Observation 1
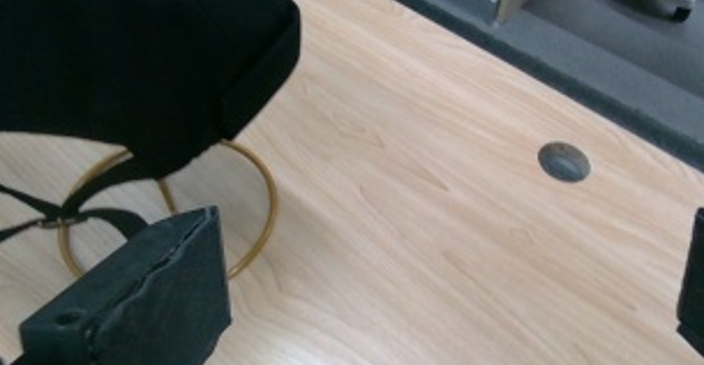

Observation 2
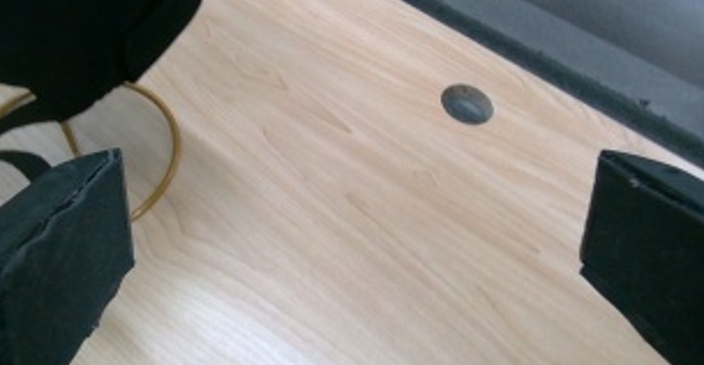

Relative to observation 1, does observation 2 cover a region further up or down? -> down
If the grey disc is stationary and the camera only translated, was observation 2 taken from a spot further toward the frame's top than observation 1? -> no
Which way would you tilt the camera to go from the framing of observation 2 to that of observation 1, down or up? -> up
